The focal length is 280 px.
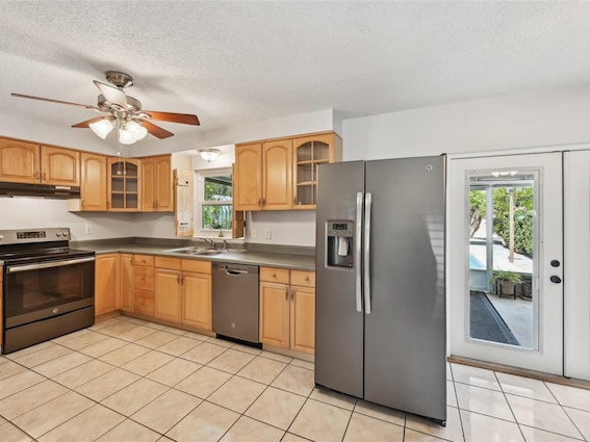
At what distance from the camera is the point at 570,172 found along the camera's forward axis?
2.25 meters

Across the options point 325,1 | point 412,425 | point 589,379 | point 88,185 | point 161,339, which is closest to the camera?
point 325,1

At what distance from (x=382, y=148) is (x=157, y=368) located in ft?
9.81

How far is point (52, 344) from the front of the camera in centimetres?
305

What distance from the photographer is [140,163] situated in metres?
4.13

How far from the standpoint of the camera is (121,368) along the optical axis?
101 inches

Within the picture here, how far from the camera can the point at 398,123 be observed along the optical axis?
2862 millimetres

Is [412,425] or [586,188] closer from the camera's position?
[412,425]

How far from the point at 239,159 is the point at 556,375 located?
3636 millimetres

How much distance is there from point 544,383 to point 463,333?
0.65 meters

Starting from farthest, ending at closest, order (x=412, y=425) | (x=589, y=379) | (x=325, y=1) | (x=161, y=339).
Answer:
1. (x=161, y=339)
2. (x=589, y=379)
3. (x=412, y=425)
4. (x=325, y=1)

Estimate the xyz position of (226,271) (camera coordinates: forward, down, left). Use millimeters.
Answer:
(3028, 539, 717)

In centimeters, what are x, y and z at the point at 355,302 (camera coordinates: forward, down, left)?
(204, 59, -44)

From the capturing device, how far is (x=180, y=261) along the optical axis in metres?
3.35

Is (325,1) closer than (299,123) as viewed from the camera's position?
Yes

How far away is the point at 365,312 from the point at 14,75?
3.19 meters

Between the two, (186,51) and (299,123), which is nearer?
(186,51)

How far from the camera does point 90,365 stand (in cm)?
262

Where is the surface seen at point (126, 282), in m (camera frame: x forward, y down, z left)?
(3.77, 0.80, 2.17)

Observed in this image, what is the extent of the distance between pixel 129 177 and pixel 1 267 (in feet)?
5.76

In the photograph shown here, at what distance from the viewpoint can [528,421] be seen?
1834 millimetres

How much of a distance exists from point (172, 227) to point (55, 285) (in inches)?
57.6

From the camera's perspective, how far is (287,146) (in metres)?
3.05
